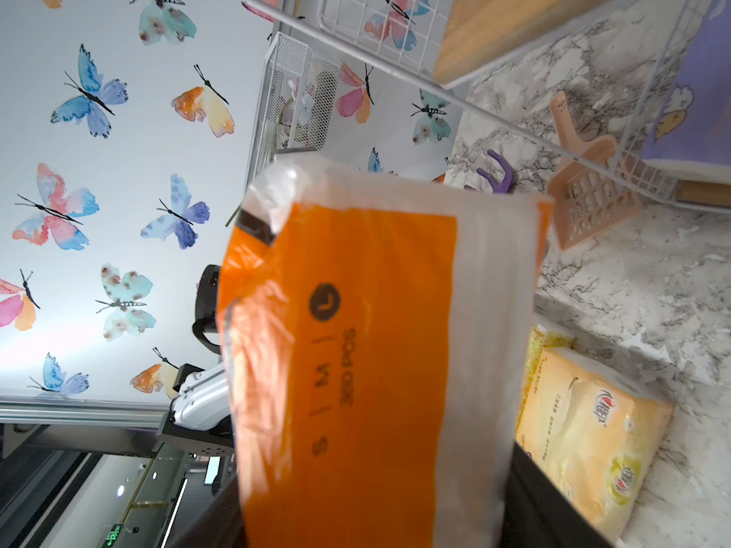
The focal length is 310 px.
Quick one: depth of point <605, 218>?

30.7cm

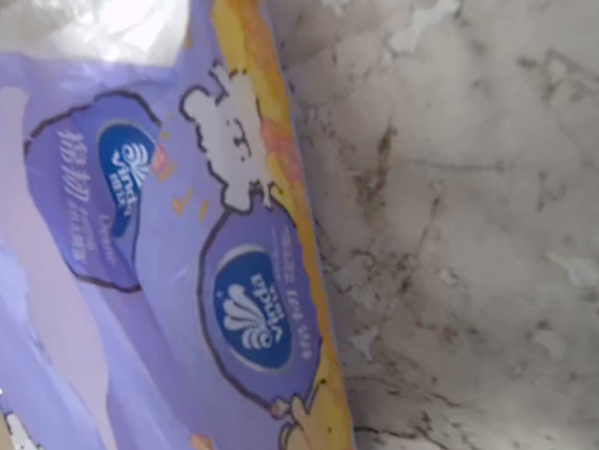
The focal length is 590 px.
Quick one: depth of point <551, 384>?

12.4cm

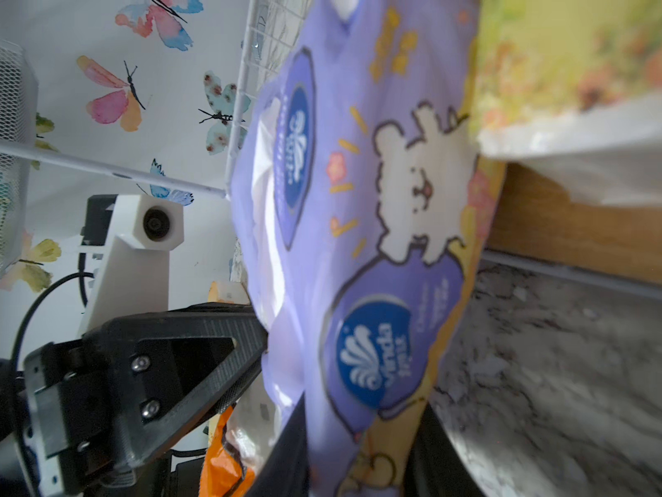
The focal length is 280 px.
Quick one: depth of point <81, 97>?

51.0cm

